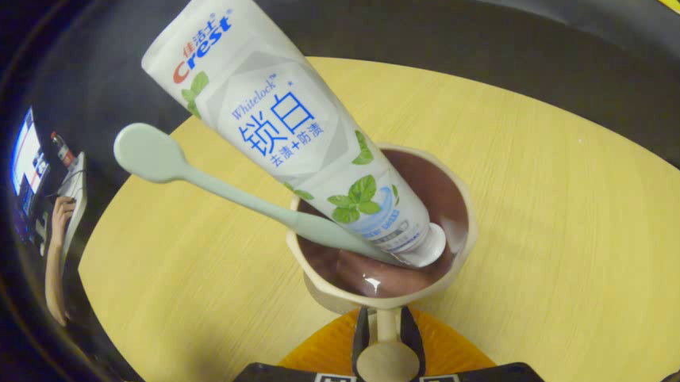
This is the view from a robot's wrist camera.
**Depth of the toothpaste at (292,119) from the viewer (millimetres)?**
67

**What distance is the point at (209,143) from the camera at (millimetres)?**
399

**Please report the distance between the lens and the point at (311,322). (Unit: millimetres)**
197

